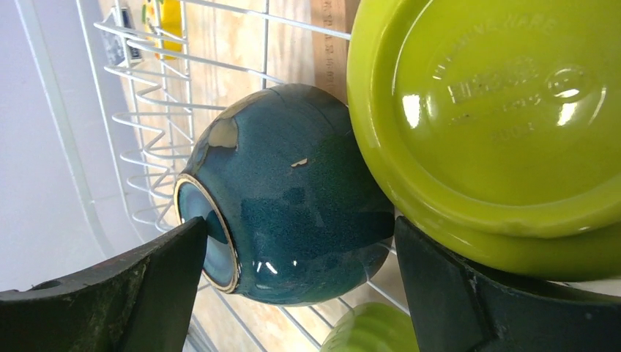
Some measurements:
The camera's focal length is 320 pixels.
The dish rack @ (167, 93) lies to the gripper's left.
Projected onto the approach axis, the distance from the fingertips to the dish rack comes to 234 millimeters.
Right now, the bowl @ (277, 182) is 33 millimeters from the gripper tips.
